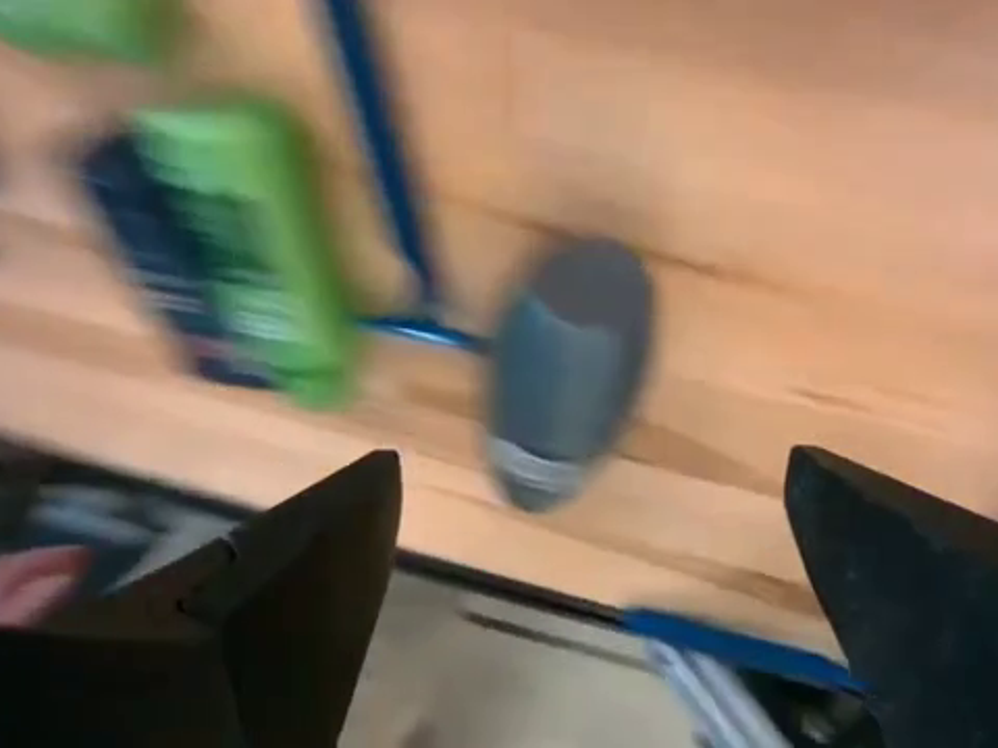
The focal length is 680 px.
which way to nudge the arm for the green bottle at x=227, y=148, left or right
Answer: left
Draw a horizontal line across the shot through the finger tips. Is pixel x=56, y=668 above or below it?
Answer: below
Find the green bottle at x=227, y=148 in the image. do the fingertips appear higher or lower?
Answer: lower
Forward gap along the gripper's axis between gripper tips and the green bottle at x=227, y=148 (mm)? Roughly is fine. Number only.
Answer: 75
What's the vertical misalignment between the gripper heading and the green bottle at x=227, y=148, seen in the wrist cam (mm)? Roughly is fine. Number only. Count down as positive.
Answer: -49
